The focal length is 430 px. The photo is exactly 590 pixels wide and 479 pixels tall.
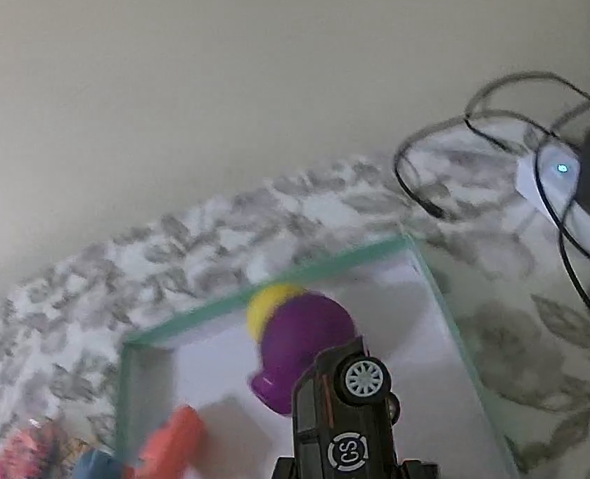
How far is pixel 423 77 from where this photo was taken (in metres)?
0.411

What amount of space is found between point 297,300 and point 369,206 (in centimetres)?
15.4

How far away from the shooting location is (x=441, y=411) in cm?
21.7

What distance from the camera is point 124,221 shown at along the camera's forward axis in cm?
51.7

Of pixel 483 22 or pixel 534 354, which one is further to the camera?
pixel 483 22

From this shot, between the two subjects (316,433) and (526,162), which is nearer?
(316,433)

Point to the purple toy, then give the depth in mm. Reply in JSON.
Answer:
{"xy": [298, 347], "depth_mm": 224}

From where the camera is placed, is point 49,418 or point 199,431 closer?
point 199,431

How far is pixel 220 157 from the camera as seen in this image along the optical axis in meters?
0.472

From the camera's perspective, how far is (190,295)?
35.9cm

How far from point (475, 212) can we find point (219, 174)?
28.2 centimetres

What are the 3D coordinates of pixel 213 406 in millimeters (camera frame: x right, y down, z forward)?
(-57, 109, 272)

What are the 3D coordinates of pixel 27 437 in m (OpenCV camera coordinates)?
(-0.230, 0.144, 0.283)

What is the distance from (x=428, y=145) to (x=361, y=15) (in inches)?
5.70

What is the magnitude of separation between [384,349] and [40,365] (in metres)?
0.352

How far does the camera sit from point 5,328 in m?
0.472

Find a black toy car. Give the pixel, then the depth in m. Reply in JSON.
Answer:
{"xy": [347, 474], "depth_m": 0.089}

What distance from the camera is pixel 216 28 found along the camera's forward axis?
38.4 cm

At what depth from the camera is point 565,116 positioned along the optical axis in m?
0.412
